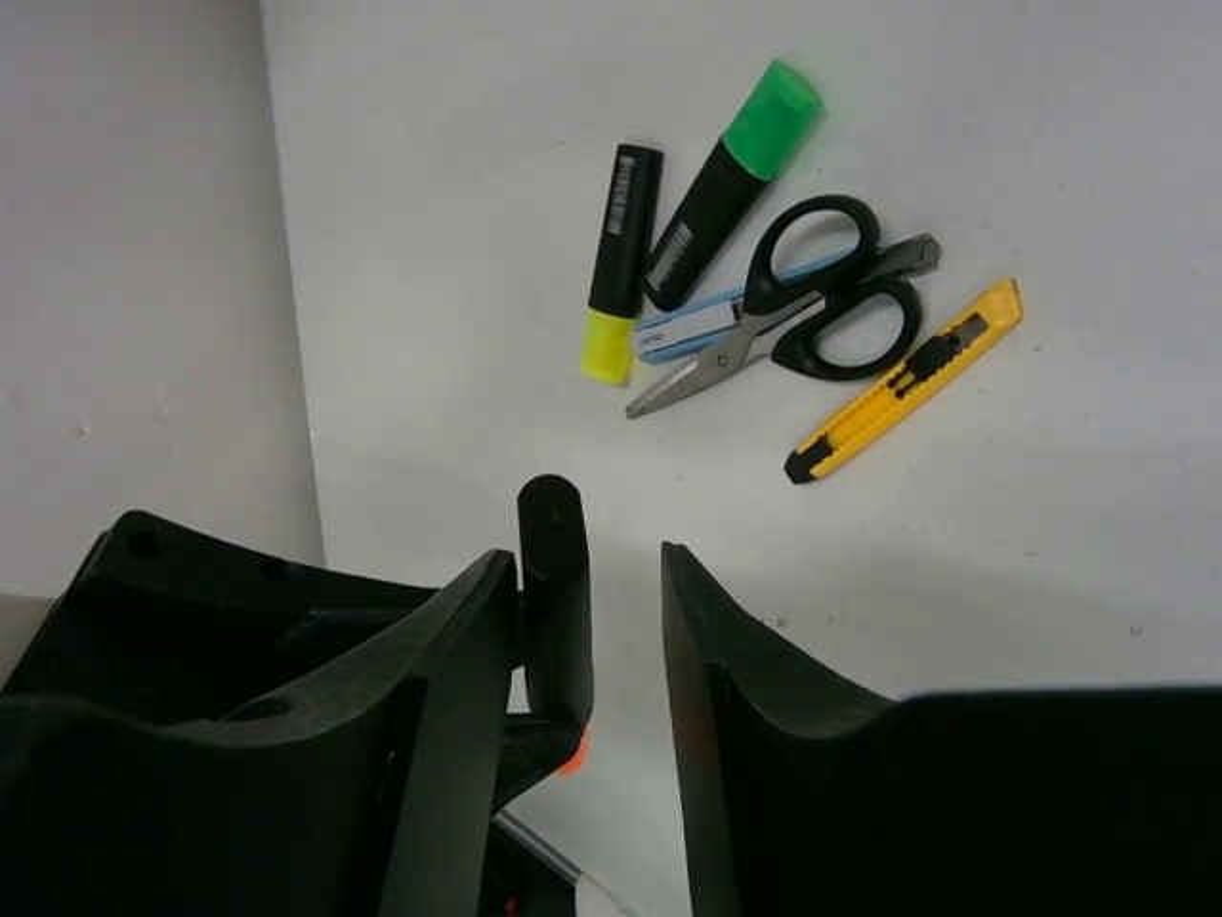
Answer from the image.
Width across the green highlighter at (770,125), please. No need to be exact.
Around 0.02 meters.
